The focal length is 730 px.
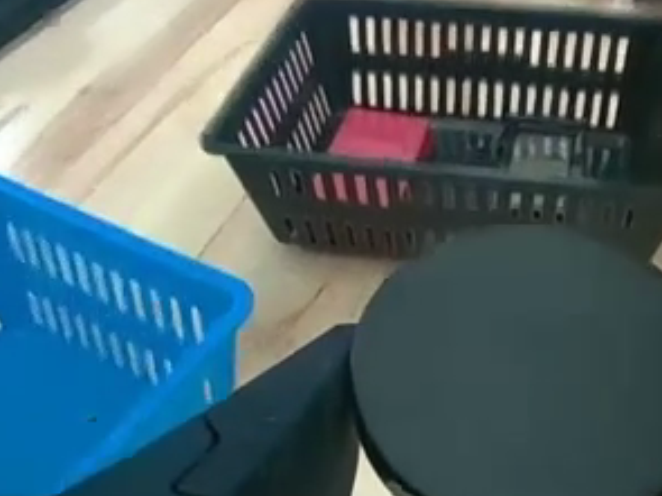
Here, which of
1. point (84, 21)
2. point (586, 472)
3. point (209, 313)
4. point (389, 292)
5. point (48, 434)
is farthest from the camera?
point (84, 21)

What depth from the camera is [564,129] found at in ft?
0.95

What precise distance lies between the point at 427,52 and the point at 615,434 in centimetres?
24.2

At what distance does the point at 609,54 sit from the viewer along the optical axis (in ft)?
0.90

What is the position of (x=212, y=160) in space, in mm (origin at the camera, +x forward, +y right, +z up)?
(316, -48, 37)

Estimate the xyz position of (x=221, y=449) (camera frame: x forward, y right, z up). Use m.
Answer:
(0.069, -0.010, -0.018)

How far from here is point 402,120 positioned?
29.4 cm

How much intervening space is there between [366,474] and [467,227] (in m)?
0.08

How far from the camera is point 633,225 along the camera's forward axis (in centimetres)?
21.0

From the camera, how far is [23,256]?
0.764ft

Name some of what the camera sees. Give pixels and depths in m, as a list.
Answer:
- black basket [456,138]: 0.297 m
- red block [378,138]: 0.285 m

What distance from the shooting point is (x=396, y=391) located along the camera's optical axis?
87 millimetres

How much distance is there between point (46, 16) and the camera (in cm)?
42.7

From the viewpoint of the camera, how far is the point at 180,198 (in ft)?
0.98

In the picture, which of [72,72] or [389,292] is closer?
[389,292]

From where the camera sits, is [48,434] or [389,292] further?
[48,434]

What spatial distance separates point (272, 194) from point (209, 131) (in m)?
0.03

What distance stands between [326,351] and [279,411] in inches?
0.73
